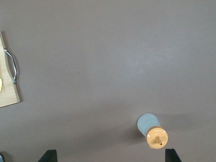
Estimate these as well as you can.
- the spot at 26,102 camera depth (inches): 25
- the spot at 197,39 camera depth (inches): 23
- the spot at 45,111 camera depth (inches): 24
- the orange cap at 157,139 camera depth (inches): 17
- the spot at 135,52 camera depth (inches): 24
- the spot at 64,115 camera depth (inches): 24
